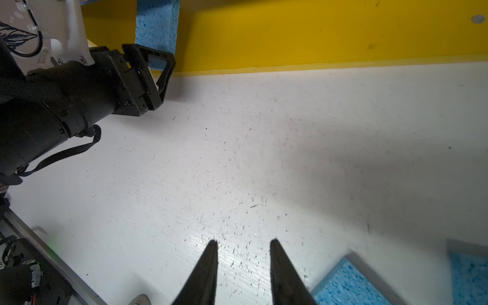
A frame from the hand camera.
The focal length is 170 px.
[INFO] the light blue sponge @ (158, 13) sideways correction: Left: 12 centimetres
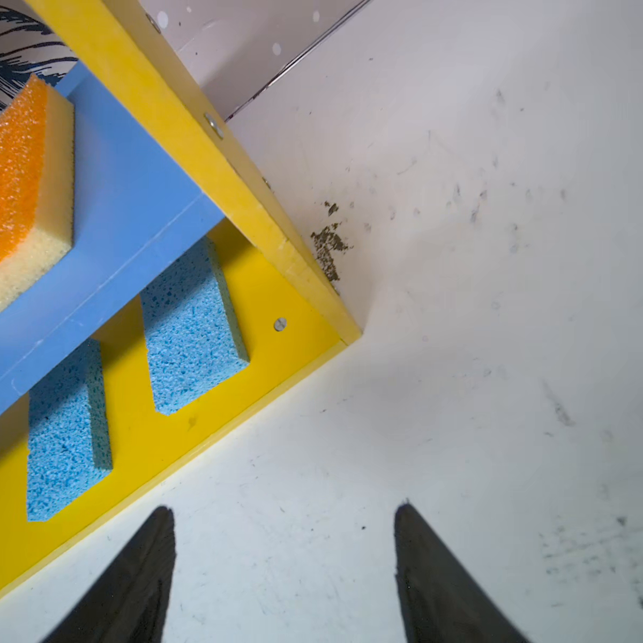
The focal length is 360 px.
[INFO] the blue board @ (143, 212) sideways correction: Left: 5 centimetres
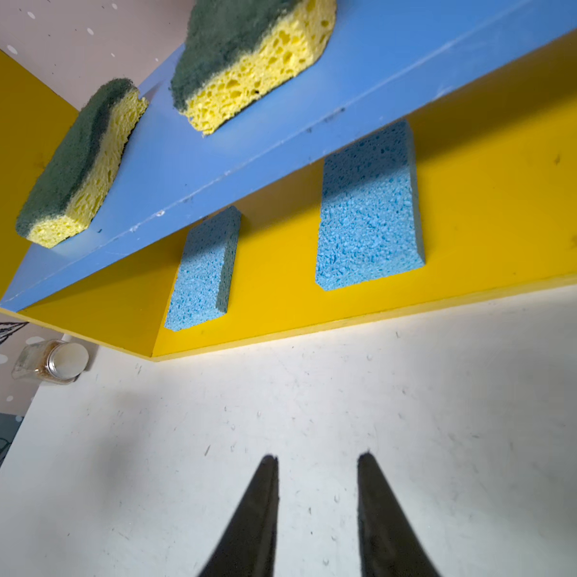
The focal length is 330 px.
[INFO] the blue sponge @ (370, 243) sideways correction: Right: 4 centimetres
